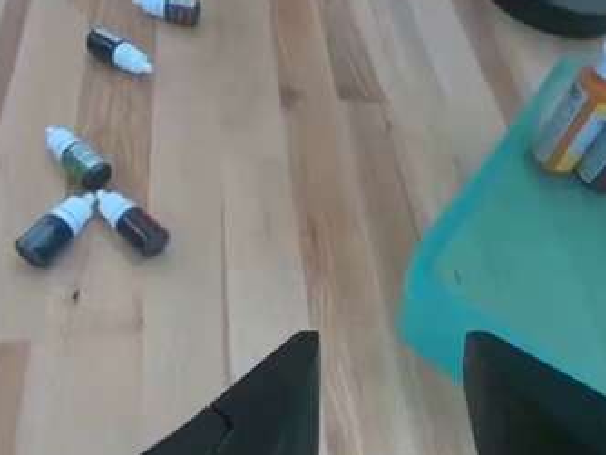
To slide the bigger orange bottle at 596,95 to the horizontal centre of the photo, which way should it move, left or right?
Left.
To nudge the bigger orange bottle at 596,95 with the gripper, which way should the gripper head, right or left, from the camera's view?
Right.
